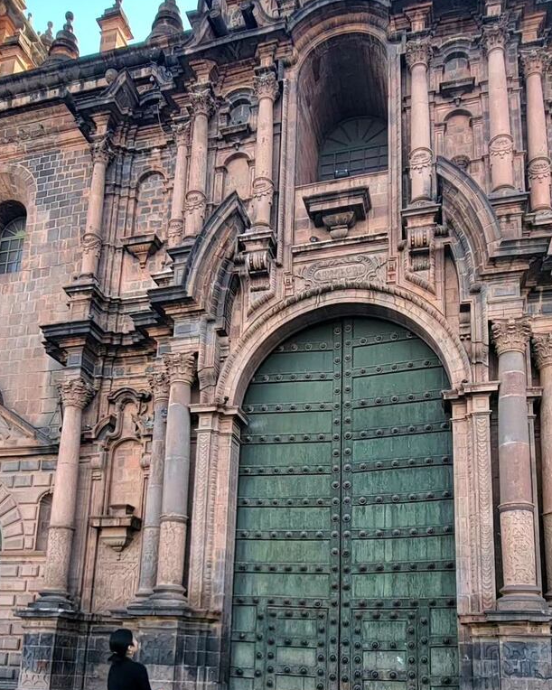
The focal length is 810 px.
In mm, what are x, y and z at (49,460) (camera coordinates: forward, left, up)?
(15563, 4357, -2215)

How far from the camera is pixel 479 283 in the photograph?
12342 millimetres

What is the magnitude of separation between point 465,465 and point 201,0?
11307mm

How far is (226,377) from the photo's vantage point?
13.5m

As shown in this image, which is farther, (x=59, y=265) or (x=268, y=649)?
(x=59, y=265)

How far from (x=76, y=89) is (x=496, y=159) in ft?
32.8

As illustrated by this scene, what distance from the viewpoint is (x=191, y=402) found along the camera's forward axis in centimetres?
1357

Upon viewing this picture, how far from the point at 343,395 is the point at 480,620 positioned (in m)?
4.30

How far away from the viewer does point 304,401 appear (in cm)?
1362

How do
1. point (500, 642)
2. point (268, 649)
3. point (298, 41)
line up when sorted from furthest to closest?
1. point (298, 41)
2. point (268, 649)
3. point (500, 642)

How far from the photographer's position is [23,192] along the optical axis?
1879cm

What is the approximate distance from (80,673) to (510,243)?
9.76 meters

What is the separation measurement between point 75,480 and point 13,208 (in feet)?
26.4

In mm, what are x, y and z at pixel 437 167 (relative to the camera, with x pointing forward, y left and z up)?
(12948, -2551, 2793)

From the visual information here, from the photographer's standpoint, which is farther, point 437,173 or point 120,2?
point 120,2

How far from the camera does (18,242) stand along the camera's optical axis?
19227 mm

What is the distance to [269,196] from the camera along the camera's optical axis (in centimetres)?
1449

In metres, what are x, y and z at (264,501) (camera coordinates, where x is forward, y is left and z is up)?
(13.19, 0.19, -2.57)

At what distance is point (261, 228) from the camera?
14.1 metres

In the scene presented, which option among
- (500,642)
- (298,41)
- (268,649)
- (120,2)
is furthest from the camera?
(120,2)

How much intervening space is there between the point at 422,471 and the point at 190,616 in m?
4.11

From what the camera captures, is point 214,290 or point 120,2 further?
point 120,2

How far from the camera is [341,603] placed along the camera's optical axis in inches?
477
